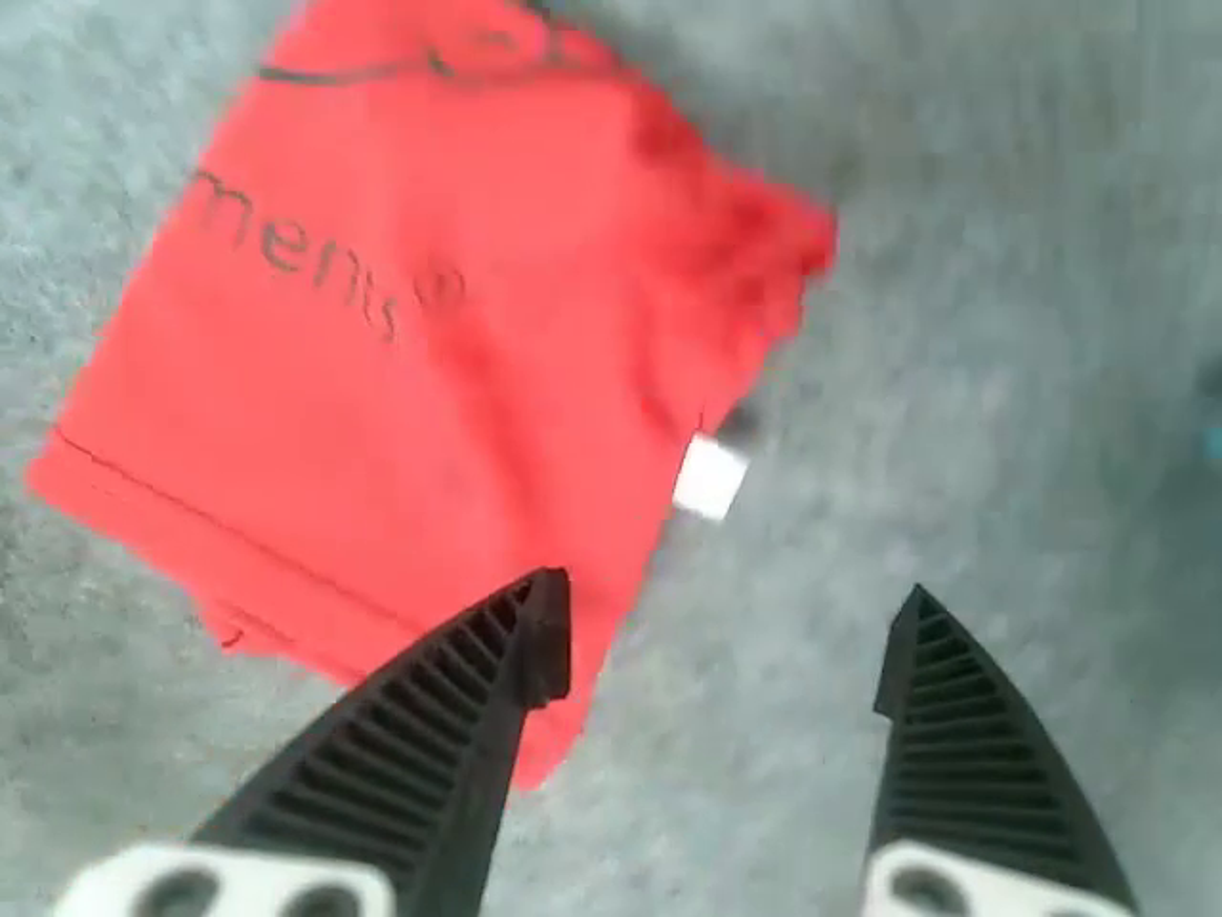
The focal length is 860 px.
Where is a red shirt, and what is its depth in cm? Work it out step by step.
Location: (447, 297)
Edges: (276, 652), (601, 48)
Size in the image = √((601 - 276)² + (652 - 48)²) = 686 px
Physical size ≈ 18.1 cm
Distance = focal length × physical size / size in the image = 860 × 18.1 / 686 = 22.7 cm
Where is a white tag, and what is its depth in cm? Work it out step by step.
Location: (715, 469)
Edges: (696, 512), (722, 446)
Size in the image = √((722 - 696)² + (512 - 446)²) = 71 px
Physical size ≈ 1.9 cm
Distance = focal length × physical size / size in the image = 860 × 1.9 / 71 = 23.0 cm
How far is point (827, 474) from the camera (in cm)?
21.9
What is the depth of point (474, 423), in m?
0.222
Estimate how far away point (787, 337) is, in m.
0.214
